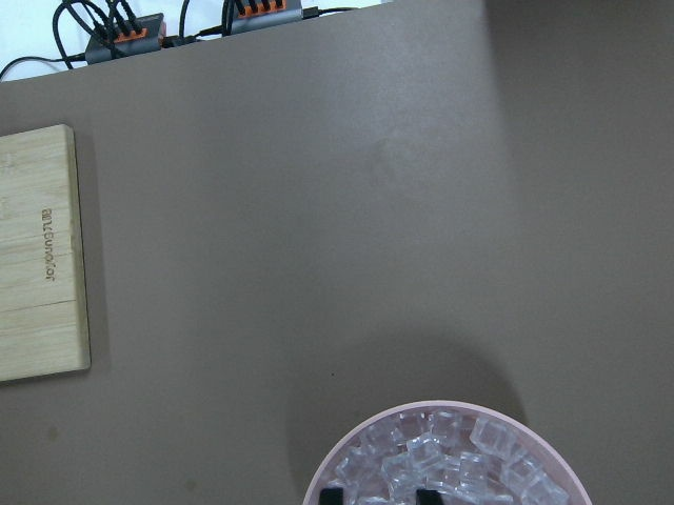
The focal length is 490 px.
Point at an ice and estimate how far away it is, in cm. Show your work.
Position in the image: (492, 437)
Edges: (473, 430), (513, 445)
Size in the image = sqrt((513 - 473)**2 + (445 - 430)**2) = 43 px
True size ~ 2.9 cm
Distance from the camera = focal length * true size / size in the image = 490 * 2.9 / 43 = 33.0 cm
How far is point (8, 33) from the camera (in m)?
0.640
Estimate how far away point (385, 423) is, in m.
0.344
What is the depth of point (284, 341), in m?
0.442
